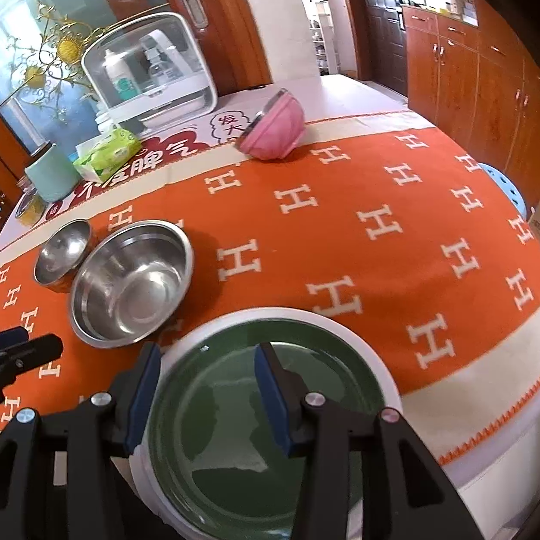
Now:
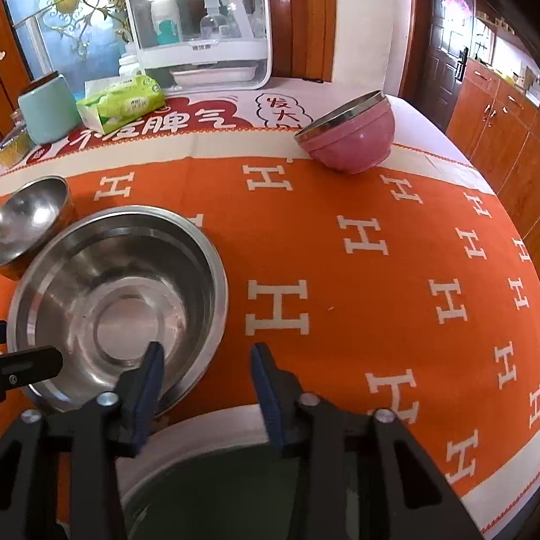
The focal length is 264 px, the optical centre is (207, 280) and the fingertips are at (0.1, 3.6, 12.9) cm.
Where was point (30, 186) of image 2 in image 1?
[61, 231]
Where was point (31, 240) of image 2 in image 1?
[71, 264]
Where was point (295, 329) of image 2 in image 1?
[251, 269]
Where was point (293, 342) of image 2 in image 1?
[251, 278]
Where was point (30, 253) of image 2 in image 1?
[73, 271]
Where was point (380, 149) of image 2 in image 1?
[291, 133]
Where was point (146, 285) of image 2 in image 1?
[154, 270]
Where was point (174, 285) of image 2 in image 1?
[170, 264]
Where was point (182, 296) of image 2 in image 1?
[175, 268]
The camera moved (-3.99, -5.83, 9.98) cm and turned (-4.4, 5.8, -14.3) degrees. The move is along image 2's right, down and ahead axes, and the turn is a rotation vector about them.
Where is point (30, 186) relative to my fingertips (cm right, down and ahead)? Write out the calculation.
In image 1: (61, 231)
Lens distortion: too large to triangulate
Depth: about 22.2 cm
Right of the camera: about -18.8 cm
Down from the camera: about -9.9 cm
From the fingertips = (right, down, depth) - fingertips = (-18.8, -9.9, 22.2) - (0.1, 3.6, 12.9) = (-18.9, -13.5, 9.3) cm
Would closing now pinch that exact spot? no
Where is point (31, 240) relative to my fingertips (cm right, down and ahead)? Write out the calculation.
In image 1: (71, 264)
Lens distortion: large, but it has little effect on this depth
Without the rotation = (71, 264) rotated by (4.4, -5.8, 14.3) degrees = (45, 203)
Shift in y = 203 - 240 = -37 px
Pixels from centre = 203 - 280 = -77 px
Depth = (focal length * move down - pixels from centre * move ahead) / shift = (264 * (-5.83) - (-77) * 9.98) / (-37) = (-1539.12 - (-768.46)) / (-37) = -770.66 / (-37) = 20.8 cm
Right of the camera: about -16.7 cm
Down from the camera: about -3.8 cm
From the fingertips = (right, down, depth) - fingertips = (-16.7, -3.8, 20.8) - (0.1, 3.6, 12.9) = (-16.8, -7.4, 7.9) cm
Would closing now pinch that exact spot? no
